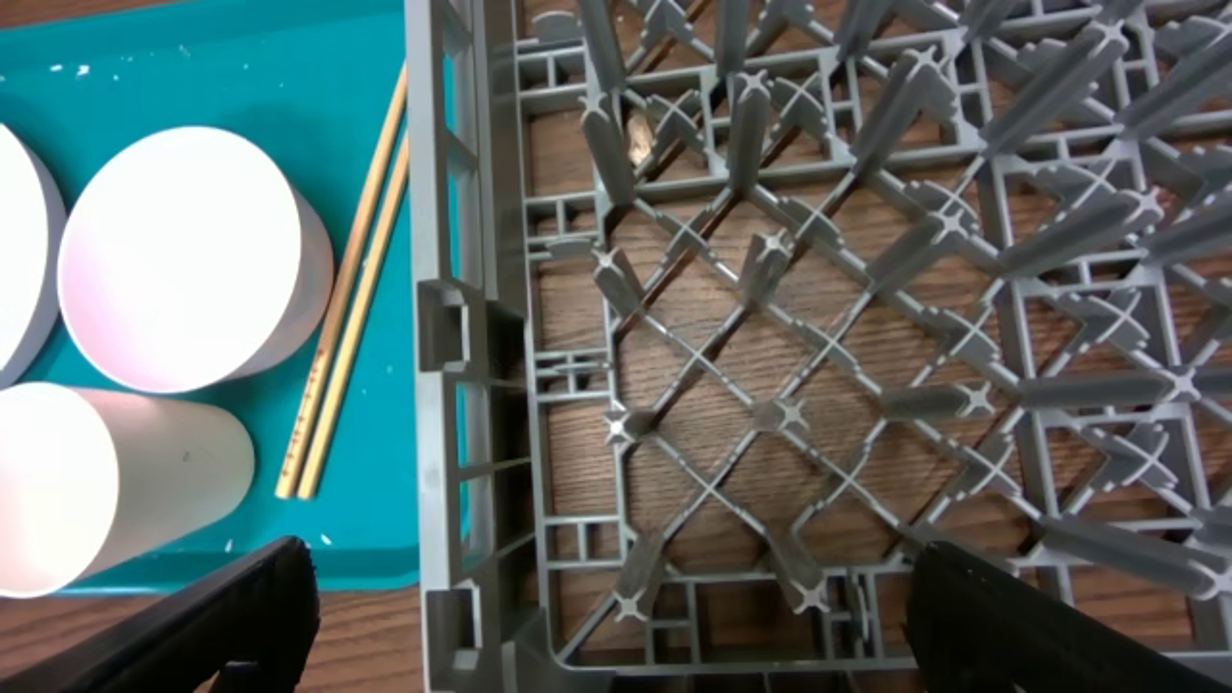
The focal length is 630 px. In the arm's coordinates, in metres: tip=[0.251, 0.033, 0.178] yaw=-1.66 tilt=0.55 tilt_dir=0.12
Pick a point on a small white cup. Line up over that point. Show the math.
Small white cup: at (97, 484)
Where the gripper would land: (664, 468)
Gap right in the picture ≈ -0.200 m
Gap up in the picture ≈ -0.002 m
Picture right, in the arm's axes = (cos(yaw), sin(yaw)) = (cos(-1.66), sin(-1.66)) = (-0.089, -0.996)
Picture up, in the arm's axes = (-sin(yaw), cos(yaw)) = (0.996, -0.089)
Move = gap right × picture right + gap up × picture up = -0.200 × (-0.089, -0.996) + (-0.002) × (0.996, -0.089) = (0.016, 0.199) m
Target = tip + move = (0.251, 0.033) + (0.016, 0.199) = (0.267, 0.232) m
Distance to move = √(0.016² + 0.199²) = 0.200 m
Already lined up (within 0.02 m)? 0.200 ≥ 0.02, so no
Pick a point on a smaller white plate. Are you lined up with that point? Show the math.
Smaller white plate: at (183, 260)
Where the gripper would land: (664, 468)
Gap right in the picture ≈ -0.229 m
Gap up in the picture ≈ 0.096 m
Picture right, in the arm's axes = (cos(yaw), sin(yaw)) = (cos(-1.66), sin(-1.66)) = (-0.089, -0.996)
Picture up, in the arm's axes = (-sin(yaw), cos(yaw)) = (0.996, -0.089)
Move = gap right × picture right + gap up × picture up = -0.229 × (-0.089, -0.996) + 0.096 × (0.996, -0.089) = (0.116, 0.220) m
Target = tip + move = (0.251, 0.033) + (0.116, 0.220) = (0.367, 0.253) m
Distance to move = √(0.116² + 0.220²) = 0.249 m
Lined up (within 0.02 m)? 0.249 ≥ 0.02, so no
